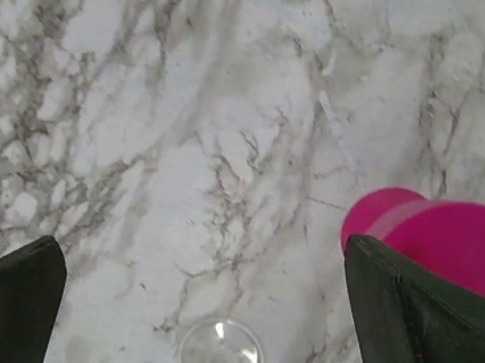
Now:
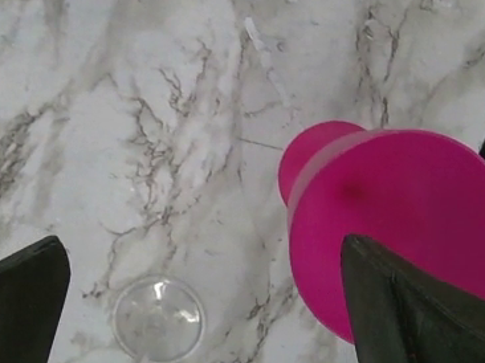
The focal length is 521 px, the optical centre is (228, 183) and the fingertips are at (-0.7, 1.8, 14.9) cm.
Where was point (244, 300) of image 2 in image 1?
[301, 346]
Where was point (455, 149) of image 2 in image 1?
out of view
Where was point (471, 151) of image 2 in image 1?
out of view
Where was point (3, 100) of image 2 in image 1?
[102, 149]
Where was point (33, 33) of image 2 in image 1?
[134, 94]
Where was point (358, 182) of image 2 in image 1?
[414, 244]
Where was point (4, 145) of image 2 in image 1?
[99, 188]
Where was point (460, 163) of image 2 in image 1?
out of view
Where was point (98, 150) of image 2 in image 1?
[180, 198]
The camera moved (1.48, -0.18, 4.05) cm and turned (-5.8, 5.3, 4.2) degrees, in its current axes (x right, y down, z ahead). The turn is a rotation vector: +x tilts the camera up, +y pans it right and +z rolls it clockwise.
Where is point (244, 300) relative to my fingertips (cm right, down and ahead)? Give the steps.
In image 1: (301, 346)
Lens distortion: small
Corrected for the turn = (301, 346) rotated by (5.8, -5.3, -4.2) degrees = (261, 285)
Shift in x = 261 - 244 = 17 px
Pixels from centre = 261 - 228 = 33 px
Depth = (focal length * move right - pixels from centre * move ahead) / shift = (521 * 1.48 - 33 * 4.05) / 17 = (771.08 - 133.65) / 17 = 637.43 / 17 = 37.5 cm
Right of the camera = (x - centre x) * depth / focal length = (244 - 228) * 37.5 / 521 = 1.2 cm
Down from the camera = (y - centre y) * depth / focal length = (300 - 183) * 37.5 / 521 = 8.4 cm
Offset = (right, down, depth) - fingertips = (1.2, 8.4, 37.5) - (-0.7, 1.8, 14.9) = (1.9, 6.6, 22.6) cm
Between the fingers? no
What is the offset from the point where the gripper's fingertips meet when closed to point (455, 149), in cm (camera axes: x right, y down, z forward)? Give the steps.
In image 1: out of view, so can't triangulate
Depth: about 17.7 cm
Right of the camera = (x - centre x) * depth / focal length = (455 - 228) * 17.7 / 521 = 7.7 cm
Down from the camera = (y - centre y) * depth / focal length = (149 - 183) * 17.7 / 521 = -1.2 cm
Offset = (right, down, depth) - fingertips = (7.7, -1.2, 17.7) - (-0.7, 1.8, 14.9) = (8.4, -3.0, 2.8) cm
Between the fingers? no
